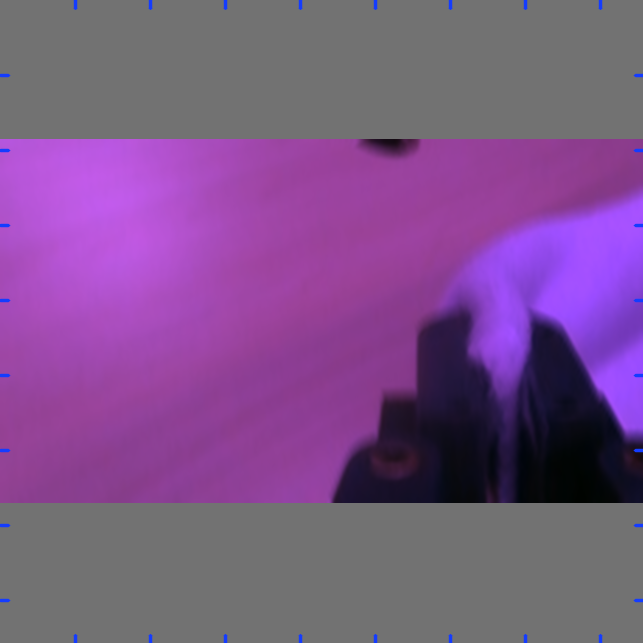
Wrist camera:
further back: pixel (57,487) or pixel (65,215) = Pixel (65,215).
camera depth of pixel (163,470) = 0.225 meters.
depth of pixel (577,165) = 0.416 meters.
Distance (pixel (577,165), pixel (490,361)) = 0.381 meters.
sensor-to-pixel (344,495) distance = 0.065 meters.
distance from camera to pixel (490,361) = 0.091 meters.
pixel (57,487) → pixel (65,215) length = 0.145 meters.
